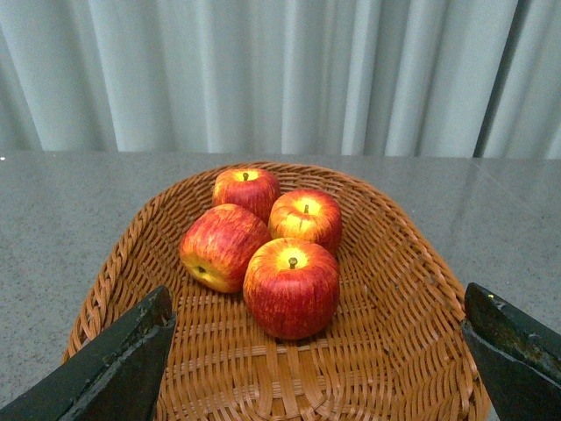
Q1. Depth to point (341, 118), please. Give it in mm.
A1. About 626 mm.

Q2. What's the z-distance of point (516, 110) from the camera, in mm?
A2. About 602 mm.

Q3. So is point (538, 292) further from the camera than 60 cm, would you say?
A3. No.

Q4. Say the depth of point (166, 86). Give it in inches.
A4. About 24.2 in.

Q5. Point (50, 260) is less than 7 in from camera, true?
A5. No.

